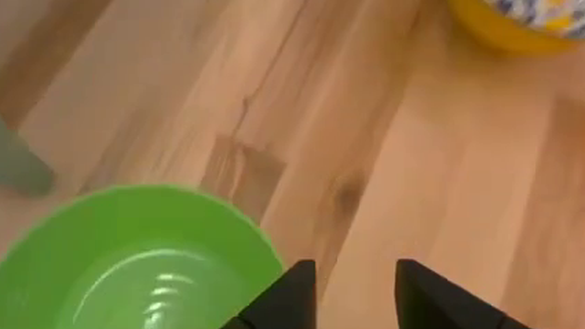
The sideways correction needed to align the end effector with the green bowl at [117, 284] is 10.0 cm to the left.
The approach depth from the fingertips to the green bowl at [117, 284] is about 7.7 cm.
The gripper, to aim squarely at the green bowl at [117, 284], must move in the image down.
